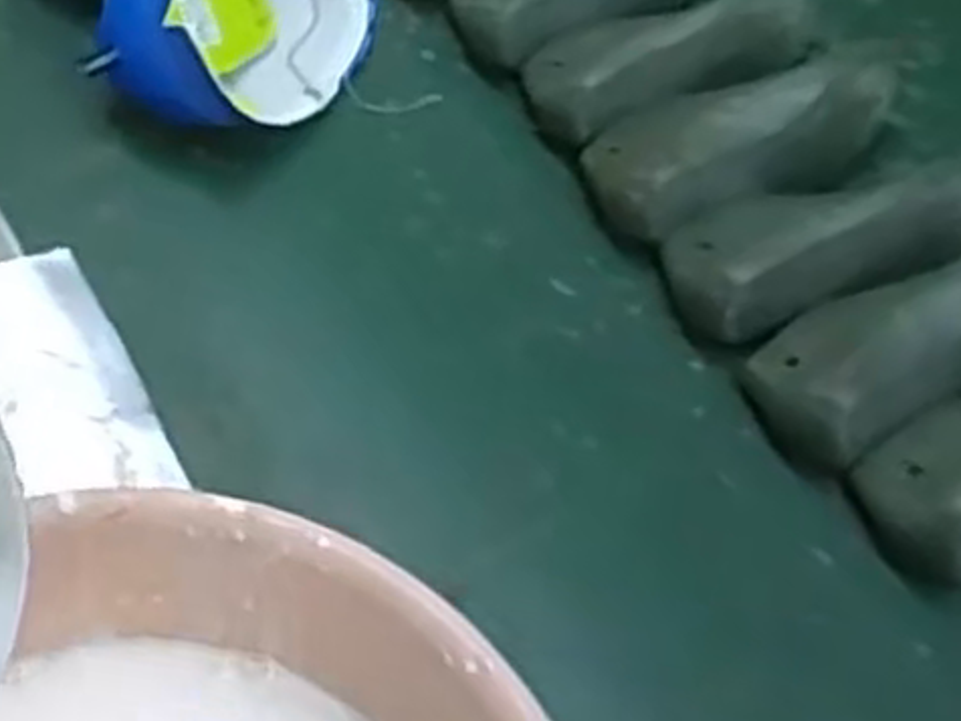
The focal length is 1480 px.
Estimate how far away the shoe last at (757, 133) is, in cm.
79.9
